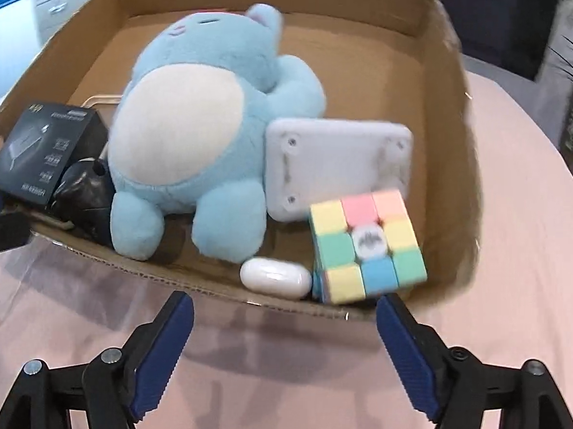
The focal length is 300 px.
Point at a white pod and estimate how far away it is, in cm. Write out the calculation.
Location: (276, 274)
Endpoints: (240, 271), (311, 285)
Size in pixels = √((311 - 240)² + (285 - 271)²) = 72 px
Real size ≈ 4.2 cm
Distance from the camera = focal length × real size / size in pixels = 300 × 4.2 / 72 = 17.5 cm
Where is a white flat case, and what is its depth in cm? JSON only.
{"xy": [338, 166], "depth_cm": 18.5}
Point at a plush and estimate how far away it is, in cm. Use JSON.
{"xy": [198, 118], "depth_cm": 17.4}
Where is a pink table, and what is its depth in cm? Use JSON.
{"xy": [526, 191], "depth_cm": 33.3}
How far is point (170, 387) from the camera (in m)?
0.164
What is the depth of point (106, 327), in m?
0.187
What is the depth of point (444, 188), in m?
0.191
